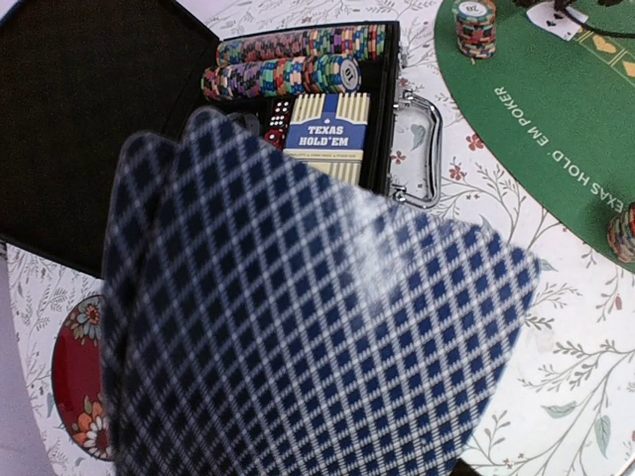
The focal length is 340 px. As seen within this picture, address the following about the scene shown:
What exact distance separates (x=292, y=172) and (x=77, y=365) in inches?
13.94

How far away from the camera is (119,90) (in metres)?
0.26

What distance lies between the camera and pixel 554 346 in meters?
0.18

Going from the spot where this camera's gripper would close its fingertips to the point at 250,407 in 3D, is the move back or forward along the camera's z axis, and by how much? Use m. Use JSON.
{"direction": "back", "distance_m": 0.043}

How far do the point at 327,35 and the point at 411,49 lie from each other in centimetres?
9.2

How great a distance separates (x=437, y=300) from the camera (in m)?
0.05

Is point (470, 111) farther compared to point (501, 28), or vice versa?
point (501, 28)

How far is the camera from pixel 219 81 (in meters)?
0.30

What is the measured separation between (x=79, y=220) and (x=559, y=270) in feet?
1.23

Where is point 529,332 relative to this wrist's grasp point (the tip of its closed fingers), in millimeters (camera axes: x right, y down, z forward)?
(146, 16, 99)

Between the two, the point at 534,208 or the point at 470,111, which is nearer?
the point at 534,208

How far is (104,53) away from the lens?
24.0 cm

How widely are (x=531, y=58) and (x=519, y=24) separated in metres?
0.06

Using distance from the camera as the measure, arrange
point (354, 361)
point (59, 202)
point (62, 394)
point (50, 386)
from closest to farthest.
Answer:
point (354, 361) → point (59, 202) → point (62, 394) → point (50, 386)

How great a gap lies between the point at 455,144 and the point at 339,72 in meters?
0.12

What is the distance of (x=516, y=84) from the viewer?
258mm

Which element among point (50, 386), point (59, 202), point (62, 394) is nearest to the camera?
point (59, 202)

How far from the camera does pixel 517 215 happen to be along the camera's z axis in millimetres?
222

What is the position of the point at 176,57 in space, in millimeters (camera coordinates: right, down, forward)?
(-148, -189, 308)

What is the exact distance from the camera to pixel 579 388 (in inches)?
6.57

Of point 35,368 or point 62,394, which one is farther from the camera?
point 35,368

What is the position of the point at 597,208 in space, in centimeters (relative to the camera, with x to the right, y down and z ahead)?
(22.3, -2.0, 20.2)

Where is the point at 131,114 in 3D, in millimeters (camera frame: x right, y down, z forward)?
(-172, -112, 273)

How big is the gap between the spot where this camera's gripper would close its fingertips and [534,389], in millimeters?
178

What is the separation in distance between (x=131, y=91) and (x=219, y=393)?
1.034ft

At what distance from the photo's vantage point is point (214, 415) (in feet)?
0.17

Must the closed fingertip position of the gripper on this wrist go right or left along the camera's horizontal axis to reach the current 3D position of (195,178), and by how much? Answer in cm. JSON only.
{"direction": "left", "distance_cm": 1.9}
